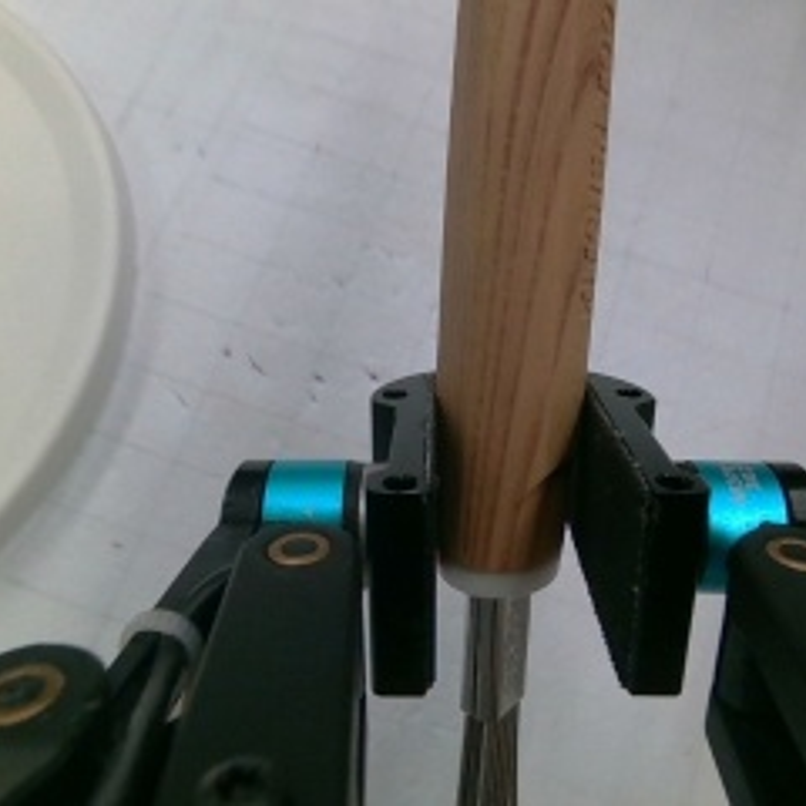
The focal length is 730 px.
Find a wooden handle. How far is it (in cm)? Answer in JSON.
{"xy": [532, 41], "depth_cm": 7.9}
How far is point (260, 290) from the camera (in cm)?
19.8
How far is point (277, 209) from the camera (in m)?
0.206
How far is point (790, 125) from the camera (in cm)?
23.1
